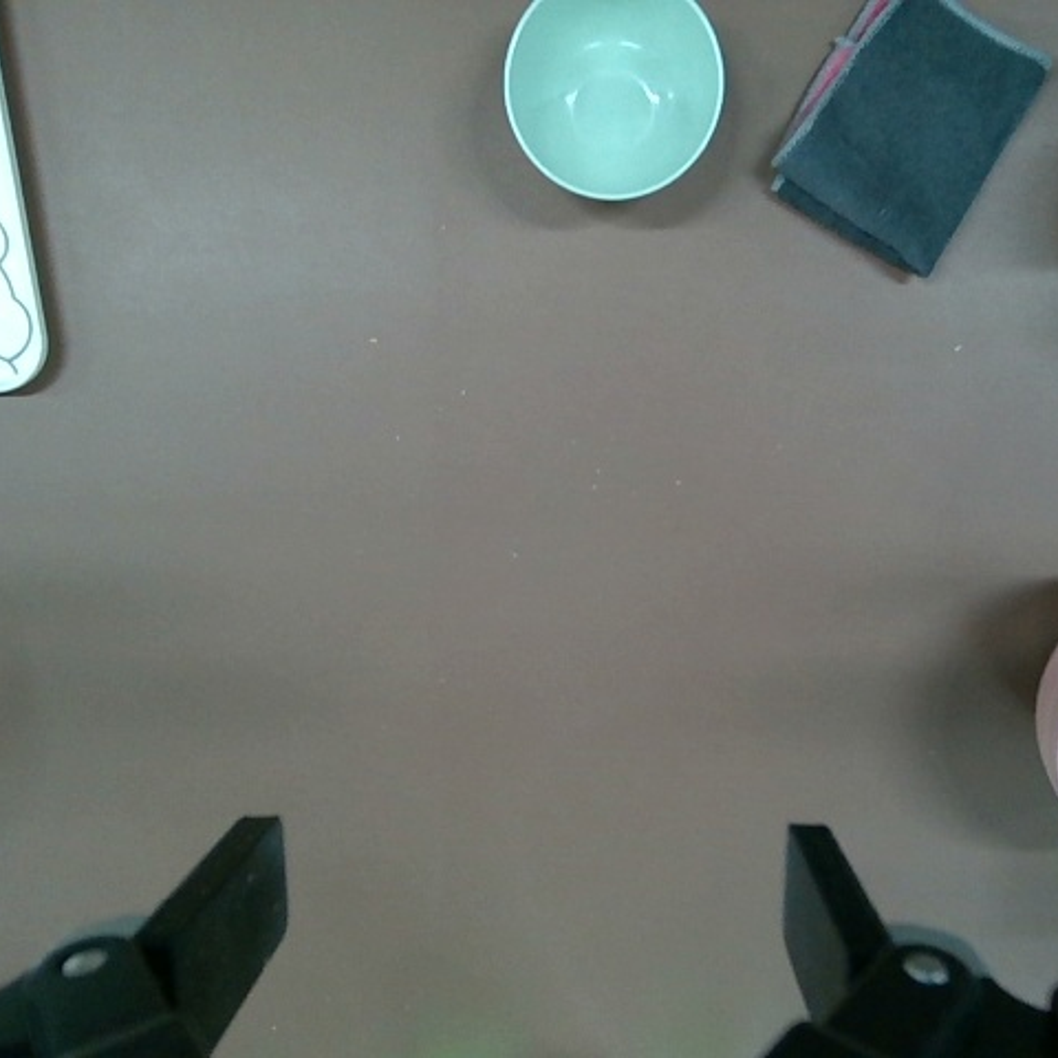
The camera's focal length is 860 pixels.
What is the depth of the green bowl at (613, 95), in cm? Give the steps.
Actual span ~ 12.3 cm
Opposite edges: (505, 101), (721, 101)
Apparent span = 721 - 505 = 216 px
Depth = focal length * actual span / apparent span = 860 * 12.3 / 216 = 49.0 cm
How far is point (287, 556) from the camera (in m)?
0.572
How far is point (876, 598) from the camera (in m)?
0.575
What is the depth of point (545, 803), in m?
0.606
